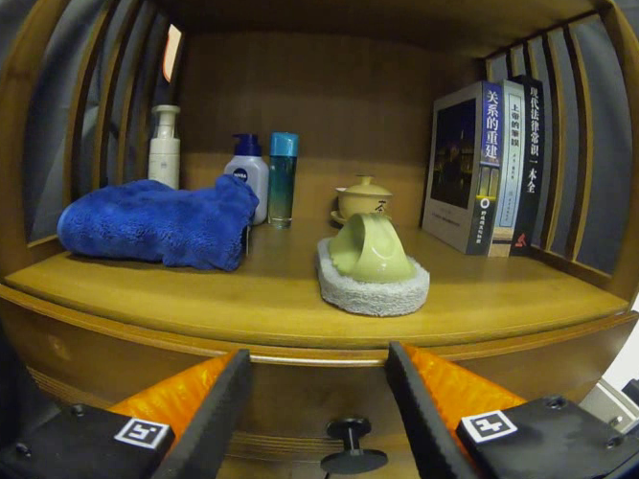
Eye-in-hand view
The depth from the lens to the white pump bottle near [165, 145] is 0.37 m.
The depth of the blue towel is 0.21 m.
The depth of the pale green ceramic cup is 0.20 m.
